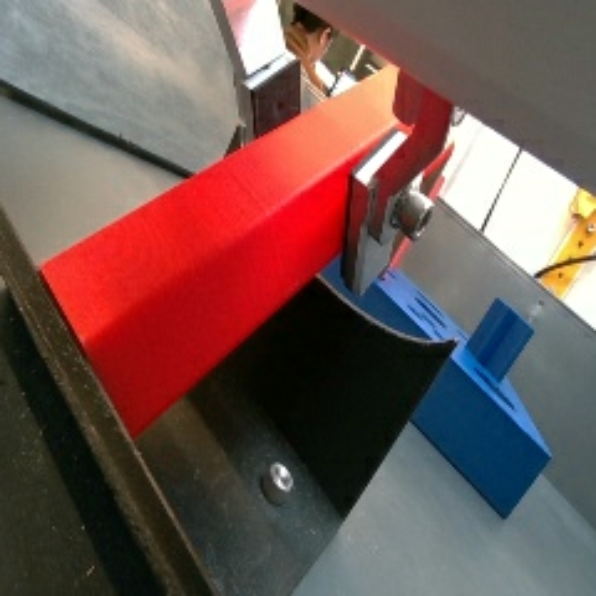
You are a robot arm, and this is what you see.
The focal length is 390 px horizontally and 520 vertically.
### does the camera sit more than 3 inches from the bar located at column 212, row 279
yes

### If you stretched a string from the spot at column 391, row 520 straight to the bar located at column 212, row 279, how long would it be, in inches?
around 5.6 inches

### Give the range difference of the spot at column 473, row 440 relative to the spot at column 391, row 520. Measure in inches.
around 4.1 inches

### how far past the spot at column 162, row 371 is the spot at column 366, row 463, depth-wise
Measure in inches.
around 2.1 inches

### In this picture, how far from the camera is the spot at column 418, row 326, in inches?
around 11.8 inches

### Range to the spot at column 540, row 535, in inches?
around 12.4 inches

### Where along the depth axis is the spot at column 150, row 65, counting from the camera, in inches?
around 13.5 inches

